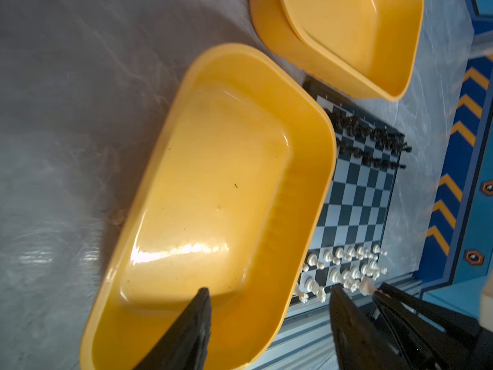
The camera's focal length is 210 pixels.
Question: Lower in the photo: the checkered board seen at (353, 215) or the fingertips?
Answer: the fingertips

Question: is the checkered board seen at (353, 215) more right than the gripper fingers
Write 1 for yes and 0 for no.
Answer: 1

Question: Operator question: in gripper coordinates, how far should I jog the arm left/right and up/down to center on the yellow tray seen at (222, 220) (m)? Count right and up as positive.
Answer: -0.051, -0.049

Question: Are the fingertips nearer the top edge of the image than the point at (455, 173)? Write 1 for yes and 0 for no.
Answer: 0

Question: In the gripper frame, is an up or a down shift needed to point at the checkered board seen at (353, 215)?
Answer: down

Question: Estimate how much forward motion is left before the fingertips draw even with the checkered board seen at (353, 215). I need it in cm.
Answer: 23.0

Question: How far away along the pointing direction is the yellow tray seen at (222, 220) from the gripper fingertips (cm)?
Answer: 12.3

